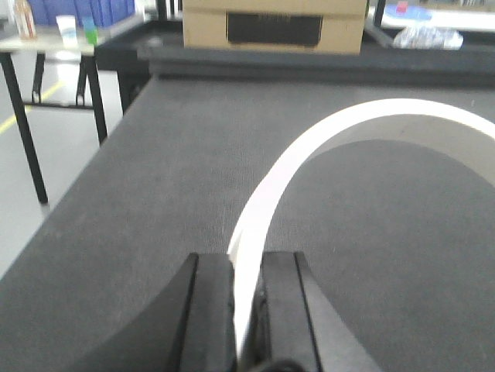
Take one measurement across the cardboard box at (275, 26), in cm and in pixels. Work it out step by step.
Actual size ≈ 45.5 cm
Endpoints: (183, 26), (363, 26)
Size in the image = 363 - 183 = 180 px
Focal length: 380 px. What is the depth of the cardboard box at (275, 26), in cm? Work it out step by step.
Distance = focal length × actual size / size in the image = 380 × 45.5 / 180 = 96.1 cm
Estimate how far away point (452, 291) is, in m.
0.42
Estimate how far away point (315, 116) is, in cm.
82.9
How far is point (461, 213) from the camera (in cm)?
54.2
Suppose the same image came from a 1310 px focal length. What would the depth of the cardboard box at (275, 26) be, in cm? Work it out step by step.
Distance = focal length × actual size / size in the image = 1310 × 45.5 / 180 = 331.1 cm
